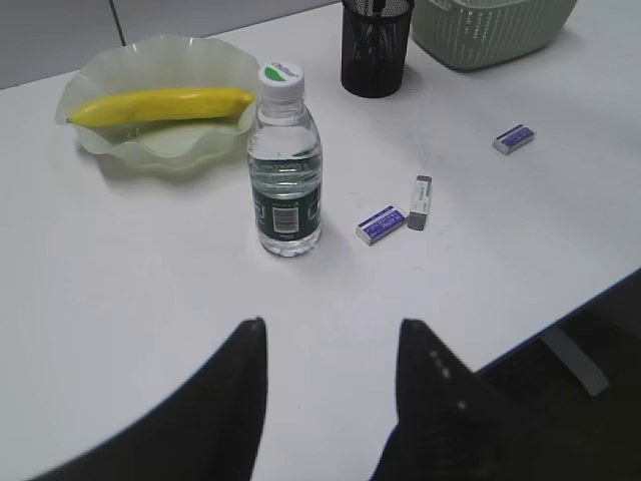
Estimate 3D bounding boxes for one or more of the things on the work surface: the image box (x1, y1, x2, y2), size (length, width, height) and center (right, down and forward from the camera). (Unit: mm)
clear plastic water bottle: [247, 62, 323, 257], [48, 39, 171], [-27, -47, 383] mm

